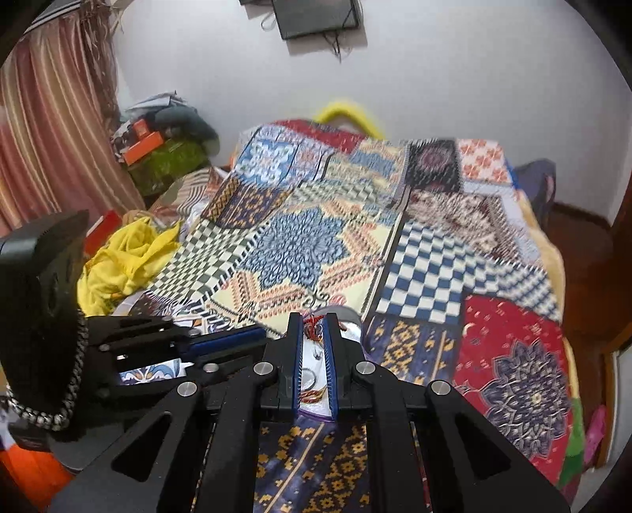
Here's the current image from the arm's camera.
(1) Determine whether the spot at x=395, y=357 or the spot at x=160, y=215 is closer to the camera. Answer in a sentence.
Solution: The spot at x=395, y=357 is the nearer one.
(2) Calculate the distance from the spot at x=141, y=102 to the spot at x=395, y=357. Tell me briefly.
Solution: 1.895 meters or so.
(3) Given the spot at x=501, y=266 and the spot at x=386, y=173, return the one closer to the camera. Answer in a sentence.
Solution: That's the spot at x=501, y=266.
(4) For the log: distance between the spot at x=501, y=266 and the spot at x=167, y=94? Tell me briefly.
Solution: Just about 1.895 meters.
(5) Tell me how far into the scene the spot at x=141, y=102 sits, measured from the camera. Tell me briefly.
Solution: Roughly 1.090 meters.
(6) Which is at less depth: the spot at x=167, y=94 or the spot at x=108, y=249? Answer in a sentence.
Solution: The spot at x=108, y=249 is closer.
(7) Can you measure the spot at x=386, y=173 to the spot at x=160, y=215? Tell me briefly.
Solution: About 0.924 meters apart.
